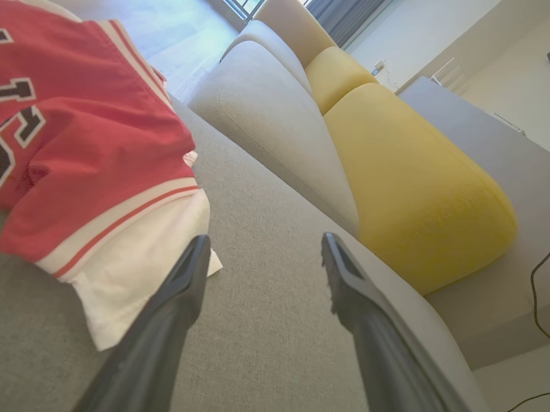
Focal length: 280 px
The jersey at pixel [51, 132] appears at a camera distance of six inches.
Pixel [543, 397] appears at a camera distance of twenty-nine inches.
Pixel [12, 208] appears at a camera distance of six inches.
